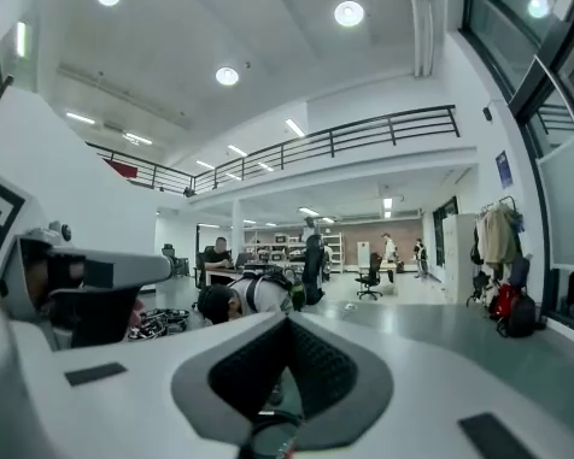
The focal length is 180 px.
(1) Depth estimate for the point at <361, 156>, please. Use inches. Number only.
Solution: 127.1
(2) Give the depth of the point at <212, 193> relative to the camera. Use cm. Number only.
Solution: 529.9
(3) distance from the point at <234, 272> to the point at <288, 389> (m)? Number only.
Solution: 1.624
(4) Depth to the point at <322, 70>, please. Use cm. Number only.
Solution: 368.7
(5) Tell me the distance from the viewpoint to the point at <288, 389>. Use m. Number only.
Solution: 1.126
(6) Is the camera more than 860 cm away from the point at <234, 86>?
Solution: no
